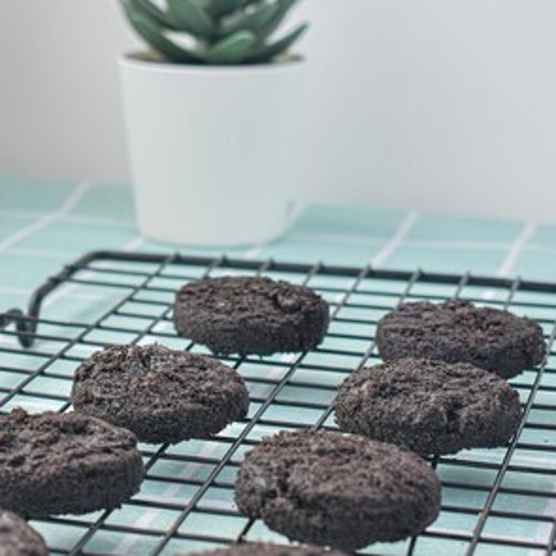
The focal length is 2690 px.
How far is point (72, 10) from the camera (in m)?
1.257
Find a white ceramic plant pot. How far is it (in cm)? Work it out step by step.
Pixel: (213, 147)
Edges: (206, 66), (221, 244)
Apparent span = sqrt((221 - 206)^2 + (244 - 66)^2) = 179 px
True span ≈ 7.5 cm
Depth = focal length * true span / apparent span = 2690 * 7.5 / 179 = 112.7 cm
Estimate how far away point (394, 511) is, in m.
0.800
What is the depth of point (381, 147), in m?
1.226
